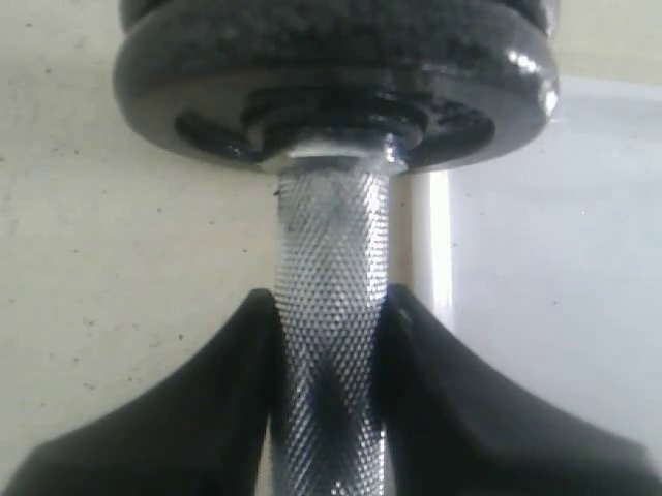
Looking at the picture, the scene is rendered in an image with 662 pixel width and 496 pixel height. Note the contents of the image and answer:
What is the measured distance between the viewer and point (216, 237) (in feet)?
0.512

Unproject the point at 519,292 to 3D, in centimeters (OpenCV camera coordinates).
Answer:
(7.1, 2.5, 19.0)

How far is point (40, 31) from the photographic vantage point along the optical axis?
0.486ft

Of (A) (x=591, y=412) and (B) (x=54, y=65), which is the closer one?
(B) (x=54, y=65)

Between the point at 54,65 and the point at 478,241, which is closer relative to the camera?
the point at 54,65

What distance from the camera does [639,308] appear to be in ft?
0.679

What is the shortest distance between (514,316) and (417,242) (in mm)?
47

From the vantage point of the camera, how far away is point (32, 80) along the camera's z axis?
14.6 cm

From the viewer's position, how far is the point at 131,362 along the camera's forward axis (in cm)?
14.4

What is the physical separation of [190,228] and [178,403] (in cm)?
8.7

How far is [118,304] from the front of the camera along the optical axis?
0.475 feet

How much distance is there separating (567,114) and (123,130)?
0.549 ft

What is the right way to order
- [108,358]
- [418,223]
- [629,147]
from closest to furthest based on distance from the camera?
[108,358] < [418,223] < [629,147]

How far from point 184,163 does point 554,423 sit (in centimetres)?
12.3

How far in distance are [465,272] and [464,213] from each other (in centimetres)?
2.2

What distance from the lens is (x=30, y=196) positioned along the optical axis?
0.141m

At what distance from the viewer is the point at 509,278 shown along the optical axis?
189 mm

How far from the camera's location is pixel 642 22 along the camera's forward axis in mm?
228

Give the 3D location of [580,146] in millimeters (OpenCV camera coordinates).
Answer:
(102, -32, 207)

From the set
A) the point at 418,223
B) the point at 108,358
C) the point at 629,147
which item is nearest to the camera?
the point at 108,358

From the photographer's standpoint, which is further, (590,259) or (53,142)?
(590,259)

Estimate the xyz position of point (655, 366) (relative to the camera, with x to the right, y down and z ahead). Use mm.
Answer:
(131, 57, 206)

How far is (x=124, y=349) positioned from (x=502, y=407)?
109mm
